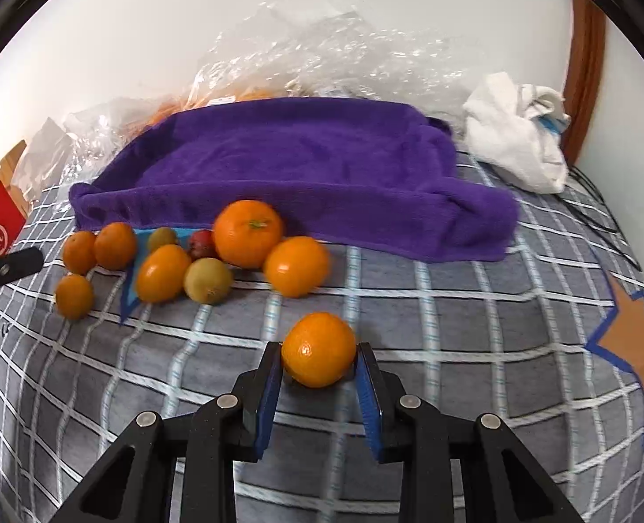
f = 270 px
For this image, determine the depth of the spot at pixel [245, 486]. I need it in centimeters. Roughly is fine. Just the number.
8
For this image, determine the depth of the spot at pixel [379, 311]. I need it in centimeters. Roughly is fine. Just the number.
14
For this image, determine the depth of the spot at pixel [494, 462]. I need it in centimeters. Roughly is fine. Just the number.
4
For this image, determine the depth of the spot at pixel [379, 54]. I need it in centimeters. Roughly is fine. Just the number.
31
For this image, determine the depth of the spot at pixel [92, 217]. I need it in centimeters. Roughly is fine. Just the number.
19
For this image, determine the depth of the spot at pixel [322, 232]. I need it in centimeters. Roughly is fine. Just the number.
17
